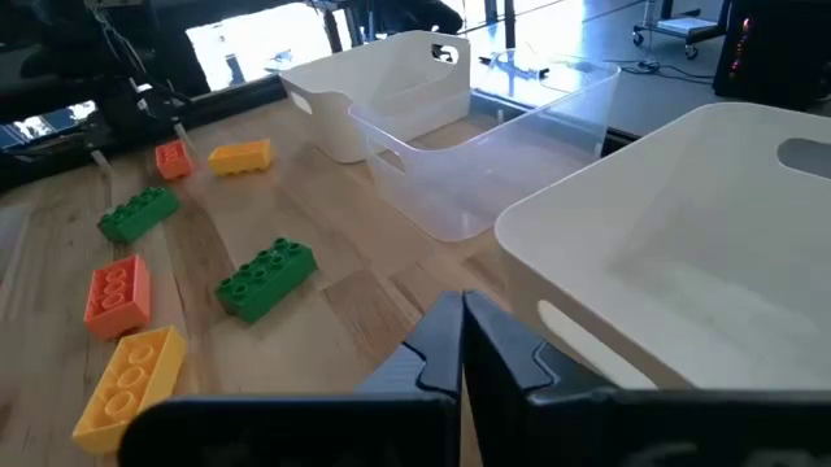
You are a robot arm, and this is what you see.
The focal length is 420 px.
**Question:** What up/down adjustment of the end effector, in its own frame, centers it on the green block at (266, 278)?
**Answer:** down by 7.3 cm

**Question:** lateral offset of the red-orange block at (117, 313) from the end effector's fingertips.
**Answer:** left by 21.5 cm

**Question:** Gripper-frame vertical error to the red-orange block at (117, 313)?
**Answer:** down by 9.1 cm

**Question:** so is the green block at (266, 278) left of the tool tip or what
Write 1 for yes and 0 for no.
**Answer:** 1

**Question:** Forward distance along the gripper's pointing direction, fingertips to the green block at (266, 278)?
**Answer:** 16.3 cm

